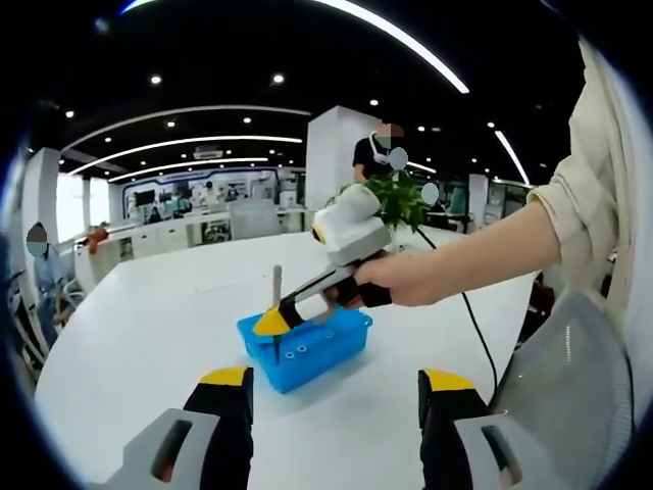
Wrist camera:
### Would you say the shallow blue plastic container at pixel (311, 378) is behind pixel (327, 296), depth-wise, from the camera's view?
Yes

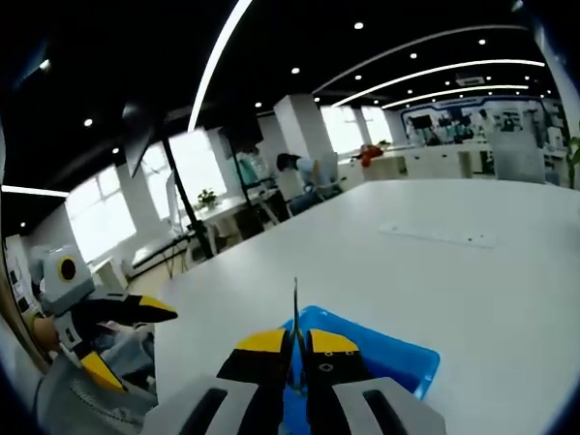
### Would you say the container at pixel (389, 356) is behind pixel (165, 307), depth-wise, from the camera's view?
No

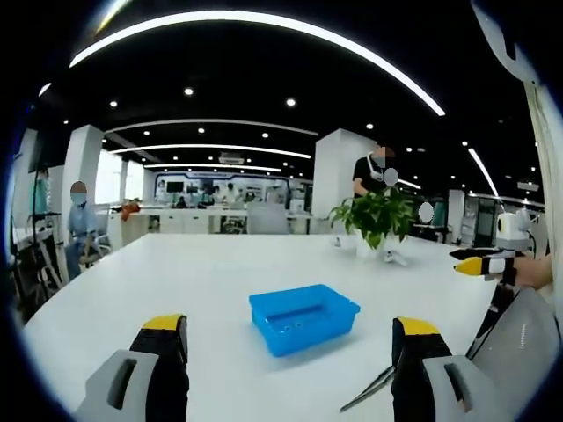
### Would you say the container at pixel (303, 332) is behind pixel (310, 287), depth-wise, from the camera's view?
No

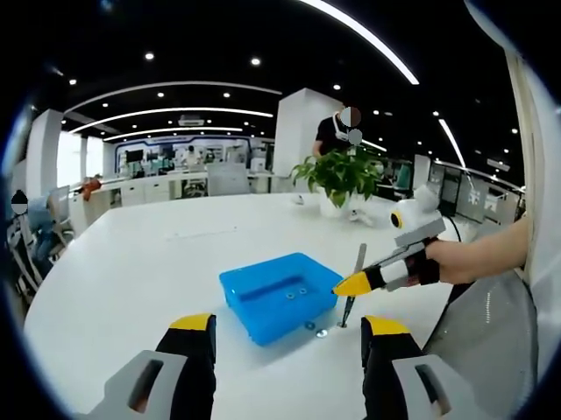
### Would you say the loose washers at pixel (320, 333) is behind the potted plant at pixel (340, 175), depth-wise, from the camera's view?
No

